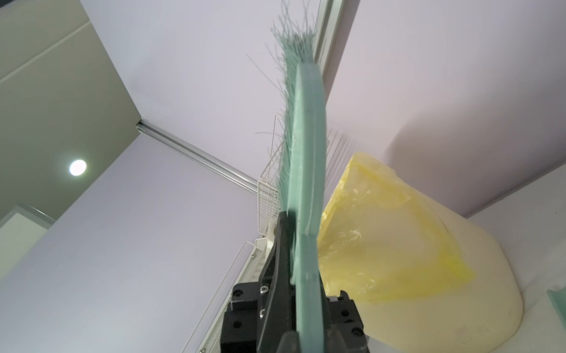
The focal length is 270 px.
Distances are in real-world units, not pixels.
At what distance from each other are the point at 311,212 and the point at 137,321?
794 mm

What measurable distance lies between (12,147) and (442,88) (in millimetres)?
2140

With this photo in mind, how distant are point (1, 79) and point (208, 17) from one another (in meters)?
1.594

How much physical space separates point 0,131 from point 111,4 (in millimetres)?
1468

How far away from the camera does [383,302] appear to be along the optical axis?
1.044 ft

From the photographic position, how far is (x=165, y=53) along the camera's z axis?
2.120 ft

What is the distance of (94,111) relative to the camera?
78.09 inches

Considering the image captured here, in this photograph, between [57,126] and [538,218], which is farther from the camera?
[57,126]

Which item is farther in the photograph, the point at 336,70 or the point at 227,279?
the point at 227,279

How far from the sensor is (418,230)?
1.012 feet

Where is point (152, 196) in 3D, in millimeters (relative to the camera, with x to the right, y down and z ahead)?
(-395, 59, 867)

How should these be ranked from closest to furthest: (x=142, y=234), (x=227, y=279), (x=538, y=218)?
1. (x=538, y=218)
2. (x=227, y=279)
3. (x=142, y=234)

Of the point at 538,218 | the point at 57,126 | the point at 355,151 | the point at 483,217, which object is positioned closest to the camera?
the point at 538,218

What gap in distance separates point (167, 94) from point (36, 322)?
24.58 inches

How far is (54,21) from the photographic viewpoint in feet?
5.205

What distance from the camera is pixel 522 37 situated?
0.979 ft

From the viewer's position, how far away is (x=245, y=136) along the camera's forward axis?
2.395 ft

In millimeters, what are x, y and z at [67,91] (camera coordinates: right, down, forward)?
(-1281, -475, 1782)

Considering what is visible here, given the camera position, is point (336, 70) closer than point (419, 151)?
Yes

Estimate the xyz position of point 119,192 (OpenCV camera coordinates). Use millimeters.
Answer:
(-492, 49, 867)

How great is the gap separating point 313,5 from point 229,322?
15.54 inches

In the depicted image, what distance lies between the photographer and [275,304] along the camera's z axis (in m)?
0.158

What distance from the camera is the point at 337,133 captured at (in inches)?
22.18
